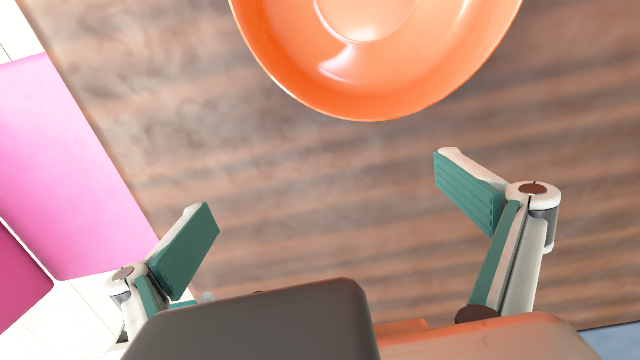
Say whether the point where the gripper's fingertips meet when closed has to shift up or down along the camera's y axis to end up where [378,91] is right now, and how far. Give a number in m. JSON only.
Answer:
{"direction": "up", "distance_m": 0.080}

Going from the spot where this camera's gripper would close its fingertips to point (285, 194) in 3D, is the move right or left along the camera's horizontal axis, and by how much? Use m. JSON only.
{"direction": "left", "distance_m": 0.036}

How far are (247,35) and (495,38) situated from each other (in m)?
0.165

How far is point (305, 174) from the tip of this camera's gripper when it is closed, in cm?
10.2

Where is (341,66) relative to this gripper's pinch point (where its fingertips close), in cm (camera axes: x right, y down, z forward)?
(1.8, -10.0, 4.5)

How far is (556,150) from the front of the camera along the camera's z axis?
0.873ft

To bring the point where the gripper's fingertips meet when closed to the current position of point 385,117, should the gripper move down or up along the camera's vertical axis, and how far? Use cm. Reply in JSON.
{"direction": "up", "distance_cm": 5.4}

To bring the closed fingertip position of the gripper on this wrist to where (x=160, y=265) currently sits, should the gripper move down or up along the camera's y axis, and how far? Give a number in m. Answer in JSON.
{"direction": "down", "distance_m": 0.031}

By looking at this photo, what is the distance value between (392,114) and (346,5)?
92 mm

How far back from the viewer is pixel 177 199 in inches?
11.10

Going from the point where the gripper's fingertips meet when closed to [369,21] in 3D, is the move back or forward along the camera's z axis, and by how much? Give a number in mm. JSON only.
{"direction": "forward", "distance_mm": 38}

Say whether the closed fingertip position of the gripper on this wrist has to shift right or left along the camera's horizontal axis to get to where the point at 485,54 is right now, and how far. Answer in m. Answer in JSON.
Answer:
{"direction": "right", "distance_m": 0.113}

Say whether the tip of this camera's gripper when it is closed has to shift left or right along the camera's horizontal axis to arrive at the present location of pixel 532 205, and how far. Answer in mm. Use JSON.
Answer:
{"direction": "right", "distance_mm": 78}

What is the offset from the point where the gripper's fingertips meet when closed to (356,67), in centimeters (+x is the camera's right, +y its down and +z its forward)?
(3.0, -10.0, 4.6)

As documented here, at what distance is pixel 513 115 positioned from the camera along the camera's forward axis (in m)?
0.251

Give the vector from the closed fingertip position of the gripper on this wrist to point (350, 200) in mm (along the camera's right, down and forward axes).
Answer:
(33, 14, 113)

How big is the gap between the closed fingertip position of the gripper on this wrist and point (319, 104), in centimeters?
6.8

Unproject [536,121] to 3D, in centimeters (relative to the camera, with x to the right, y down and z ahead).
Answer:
(20.4, -5.5, 25.4)

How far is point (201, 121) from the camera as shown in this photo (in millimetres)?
248

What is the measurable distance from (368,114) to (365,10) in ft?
0.271
